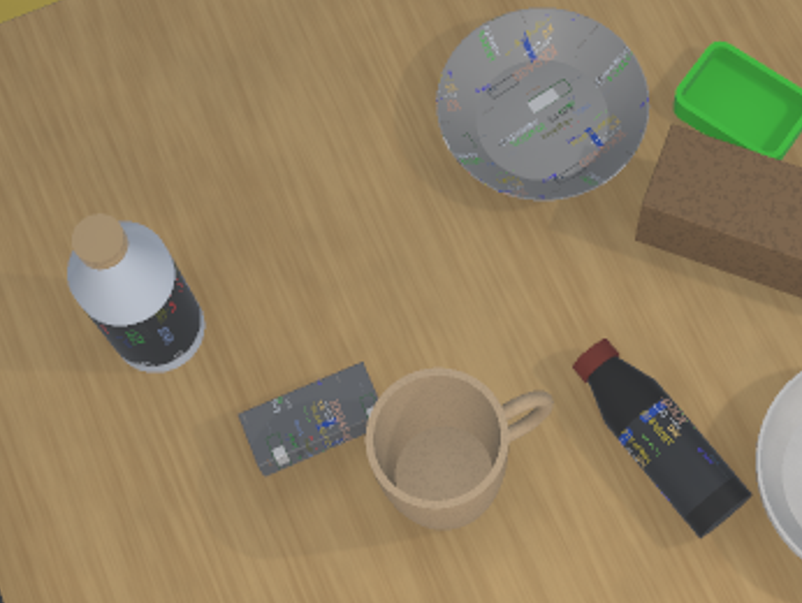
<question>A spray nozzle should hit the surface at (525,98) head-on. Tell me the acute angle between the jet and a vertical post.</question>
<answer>~0 degrees</answer>
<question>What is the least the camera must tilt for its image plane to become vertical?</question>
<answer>~71 degrees</answer>
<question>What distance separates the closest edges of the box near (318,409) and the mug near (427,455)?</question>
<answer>~0.01 m</answer>
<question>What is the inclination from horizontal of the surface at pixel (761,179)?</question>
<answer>~0 degrees</answer>
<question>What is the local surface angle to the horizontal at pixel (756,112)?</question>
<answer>~0 degrees</answer>
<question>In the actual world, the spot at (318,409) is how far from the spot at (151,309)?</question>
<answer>~0.13 m</answer>
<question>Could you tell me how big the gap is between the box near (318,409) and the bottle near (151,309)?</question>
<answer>~0.06 m</answer>
